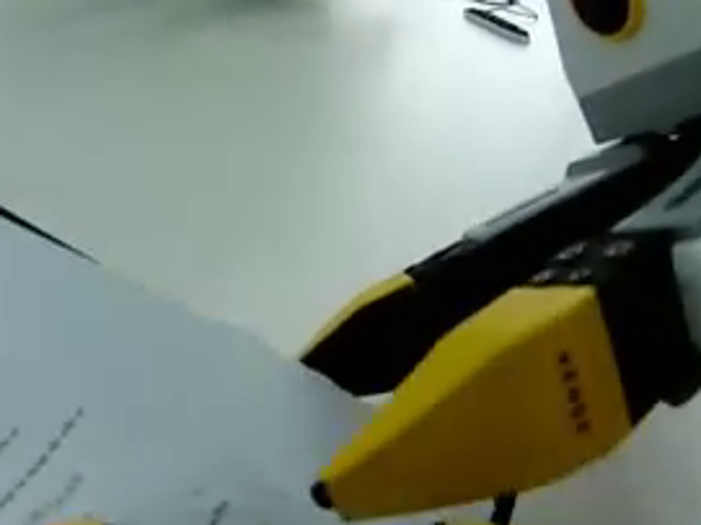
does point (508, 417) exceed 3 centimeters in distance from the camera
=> yep
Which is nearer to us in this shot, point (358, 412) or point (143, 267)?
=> point (358, 412)
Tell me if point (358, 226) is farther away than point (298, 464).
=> yep
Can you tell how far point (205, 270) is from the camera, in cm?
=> 21.2 centimeters
